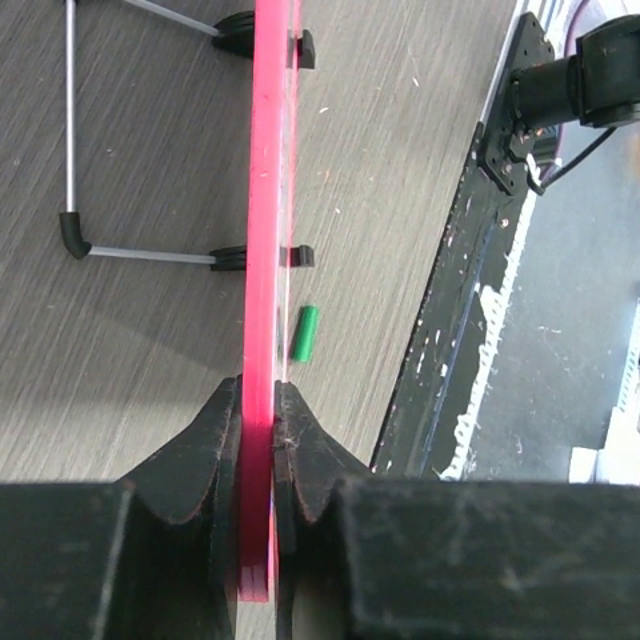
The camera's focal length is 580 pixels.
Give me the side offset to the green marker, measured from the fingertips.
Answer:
It's 3.6 centimetres right.
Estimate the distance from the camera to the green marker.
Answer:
Close to 42.6 centimetres.
